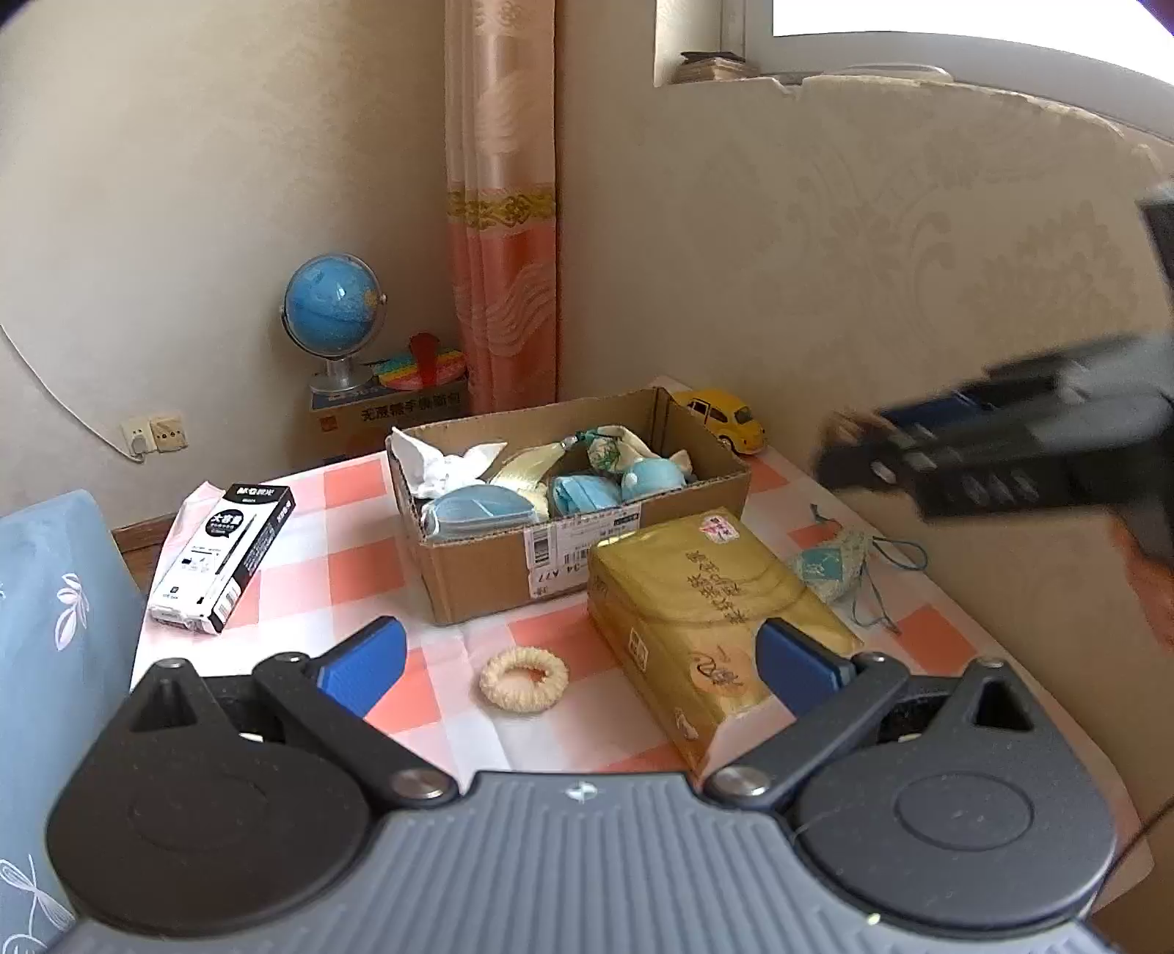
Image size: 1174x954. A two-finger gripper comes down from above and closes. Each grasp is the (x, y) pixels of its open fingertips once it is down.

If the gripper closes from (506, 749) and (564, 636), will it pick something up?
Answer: No

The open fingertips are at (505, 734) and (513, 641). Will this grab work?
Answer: No

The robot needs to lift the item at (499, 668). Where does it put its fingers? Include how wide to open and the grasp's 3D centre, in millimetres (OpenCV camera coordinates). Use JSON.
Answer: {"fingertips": [[463, 691], [585, 678]], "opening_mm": 69, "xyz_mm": [-32, 108, 292]}

